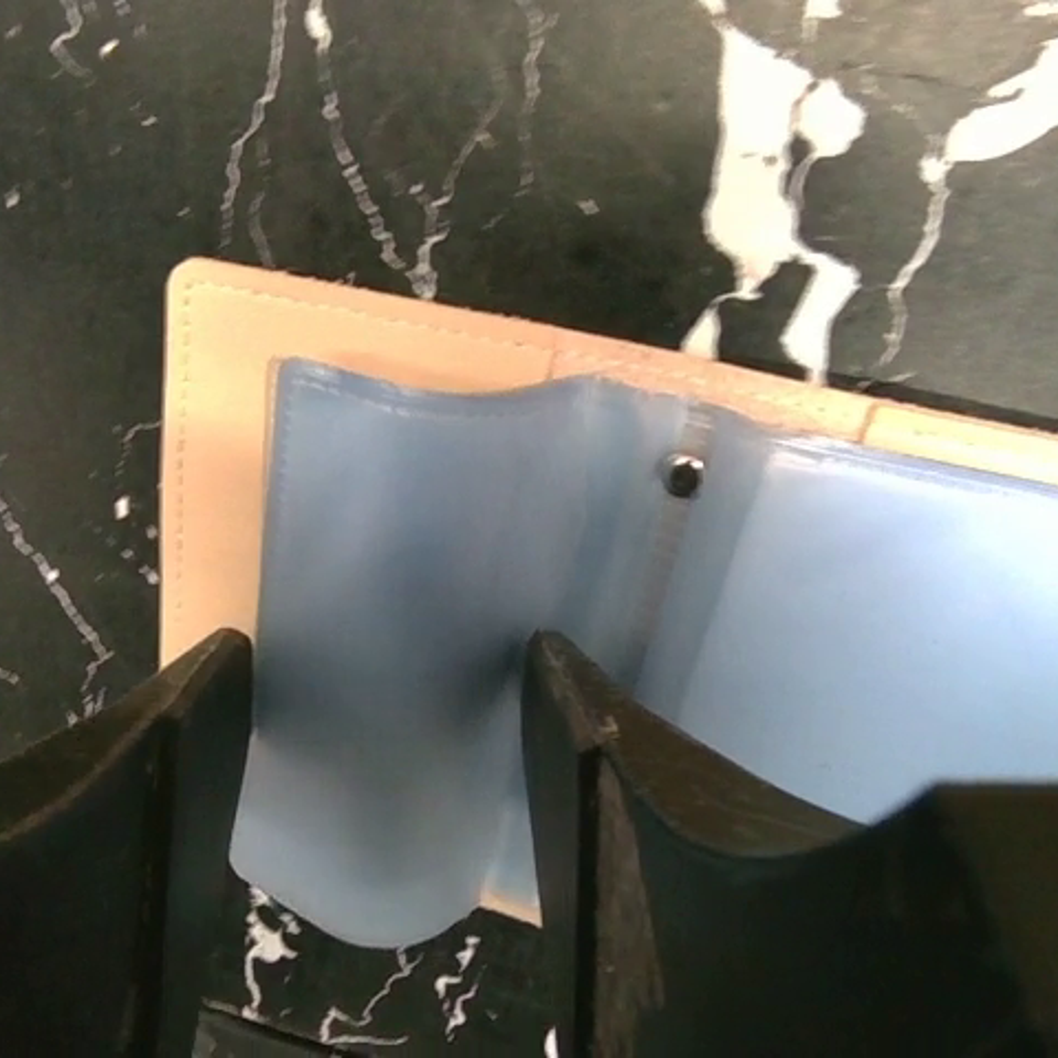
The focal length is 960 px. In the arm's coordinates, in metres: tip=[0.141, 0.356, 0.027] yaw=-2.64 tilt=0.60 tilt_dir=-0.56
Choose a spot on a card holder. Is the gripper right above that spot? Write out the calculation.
Card holder: pixel (900, 622)
Going straight down, the gripper lands at: (381, 652)
Offset right in the image ~ 0.074 m
Offset up in the image ~ 0.012 m
Image right, in the arm's axes = (cos(yaw), sin(yaw)) = (cos(-2.64), sin(-2.64)) = (-0.877, -0.481)
Image up, in the arm's axes = (-sin(yaw), cos(yaw)) = (0.481, -0.877)
Move = offset right * image right + offset up * image up = 0.074 * (-0.877, -0.481) + 0.012 * (0.481, -0.877) = (-0.059, -0.046) m
Target = tip + move = (0.141, 0.356) + (-0.059, -0.046) = (0.082, 0.310) m
Length of the move = sqrt((-0.059)**2 + (-0.046)**2) = 0.075 m
Lined up (within 0.02 m)? 0.075 >= 0.02, so no
